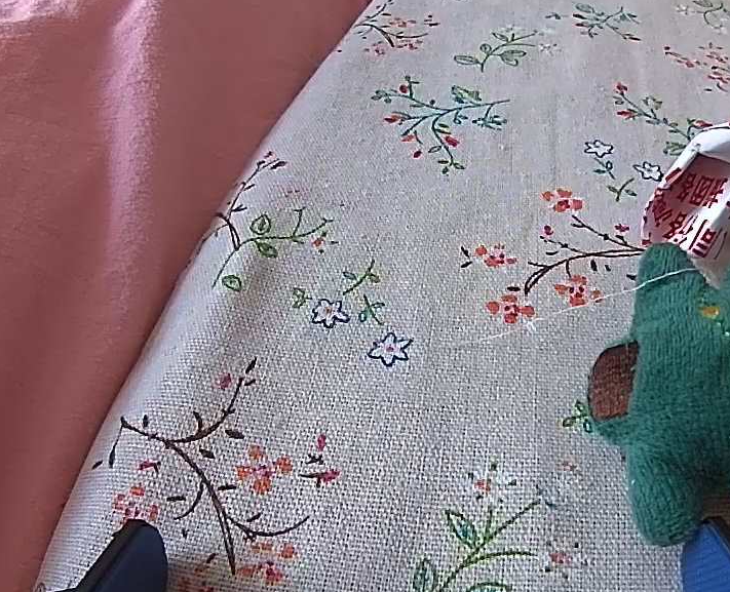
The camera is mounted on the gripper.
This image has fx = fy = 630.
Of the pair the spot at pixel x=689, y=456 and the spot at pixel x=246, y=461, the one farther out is the spot at pixel x=246, y=461.
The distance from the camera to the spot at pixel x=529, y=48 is 230 mm.
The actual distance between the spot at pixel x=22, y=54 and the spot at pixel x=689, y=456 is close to 223 mm.
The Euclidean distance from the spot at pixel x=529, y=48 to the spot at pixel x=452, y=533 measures 190 mm.
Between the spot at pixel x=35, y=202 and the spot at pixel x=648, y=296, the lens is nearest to the spot at pixel x=648, y=296.
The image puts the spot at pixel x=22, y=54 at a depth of 183 mm.
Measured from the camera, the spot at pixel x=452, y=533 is 111 mm away.
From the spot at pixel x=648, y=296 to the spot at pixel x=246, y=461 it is 88 mm.
